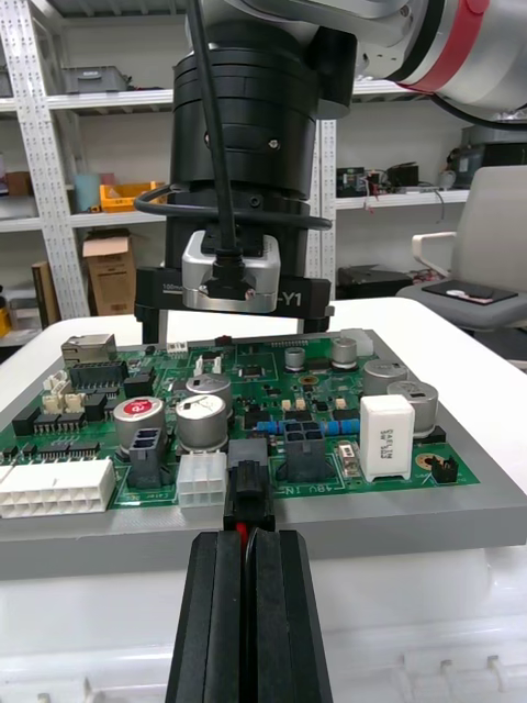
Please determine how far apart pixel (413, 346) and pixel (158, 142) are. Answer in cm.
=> 244.1
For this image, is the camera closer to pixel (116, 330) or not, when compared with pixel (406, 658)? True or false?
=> false
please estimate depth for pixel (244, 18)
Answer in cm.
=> 22.9
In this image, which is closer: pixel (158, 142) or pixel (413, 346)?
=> pixel (413, 346)
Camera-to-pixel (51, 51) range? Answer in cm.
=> 213.7
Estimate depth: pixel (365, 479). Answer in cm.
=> 13.6
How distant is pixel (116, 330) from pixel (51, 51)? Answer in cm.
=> 213.2
